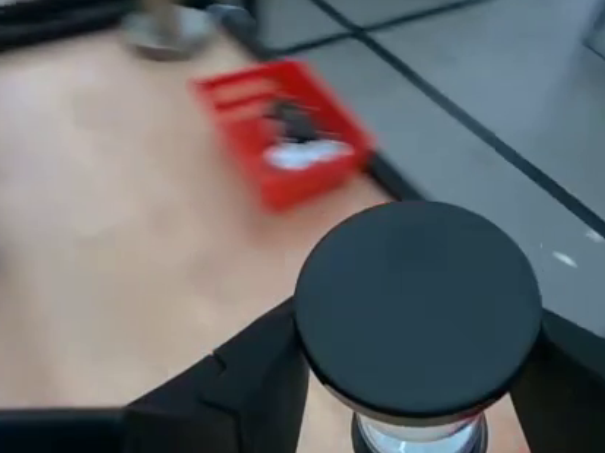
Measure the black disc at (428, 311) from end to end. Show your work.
Physical size ≈ 4.3 cm
Edges: (295, 311), (541, 311)
Size in pixels = 541 - 295 = 246 px
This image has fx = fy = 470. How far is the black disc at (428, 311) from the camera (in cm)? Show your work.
Depth = focal length * physical size / size in pixels = 470 * 4.3 / 246 = 8.2 cm
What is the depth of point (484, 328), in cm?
8.1
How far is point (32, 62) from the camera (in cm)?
52.7
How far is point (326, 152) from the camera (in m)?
0.431
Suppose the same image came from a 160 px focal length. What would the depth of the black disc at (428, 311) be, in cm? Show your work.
Depth = focal length * physical size / size in pixels = 160 * 4.3 / 246 = 2.8 cm
